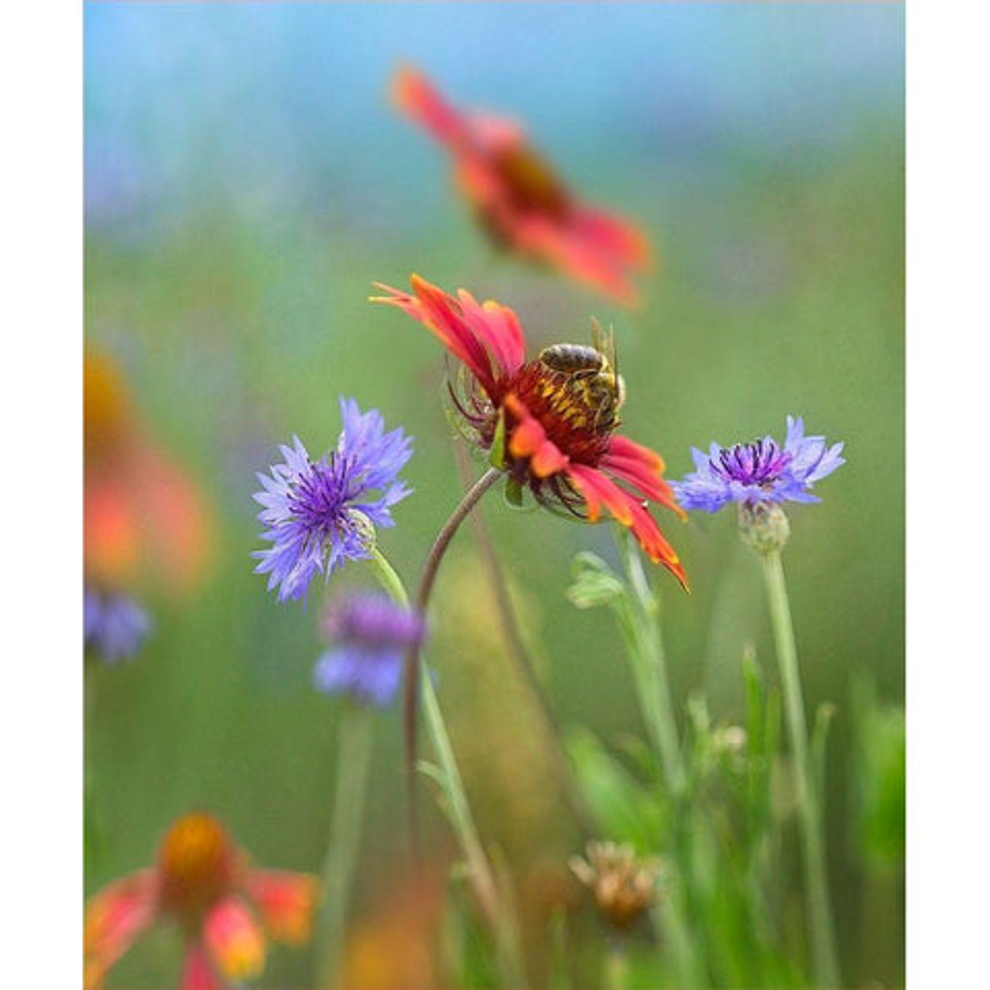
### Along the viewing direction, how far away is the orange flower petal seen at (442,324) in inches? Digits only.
17.0

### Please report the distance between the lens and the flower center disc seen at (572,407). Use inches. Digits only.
16.7

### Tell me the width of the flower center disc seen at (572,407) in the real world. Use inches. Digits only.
0.7

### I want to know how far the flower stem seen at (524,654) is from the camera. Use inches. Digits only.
18.1

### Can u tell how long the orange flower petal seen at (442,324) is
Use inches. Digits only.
1.0

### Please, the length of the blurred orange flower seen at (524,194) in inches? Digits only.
2.2

